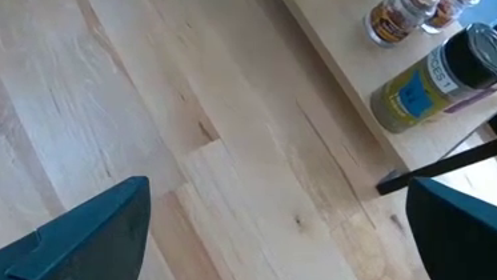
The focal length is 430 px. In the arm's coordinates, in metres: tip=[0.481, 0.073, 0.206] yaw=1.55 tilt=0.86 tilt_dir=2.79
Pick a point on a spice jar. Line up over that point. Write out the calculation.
Spice jar: pixel (401, 12)
Spot straight below the gripper: (142, 273)
Error right in the image: about 0.193 m
Error up in the image: about 0.220 m
Image right, in the arm's axes = (cos(yaw), sin(yaw)) = (cos(1.55), sin(1.55)) = (0.021, 1.000)
Image up, in the arm's axes = (-sin(yaw), cos(yaw)) = (-1.000, 0.021)
Move = error right * image right + error up * image up = 0.193 * (0.021, 1.000) + 0.220 * (-1.000, 0.021) = (-0.216, 0.198) m
New position = tip + move = (0.481, 0.073) + (-0.216, 0.198) = (0.265, 0.271) m
Length of the move = sqrt((-0.216)^2 + 0.198^2) = 0.293 m
Lined up already (within 0.02 m)? 0.293 >= 0.02, so no
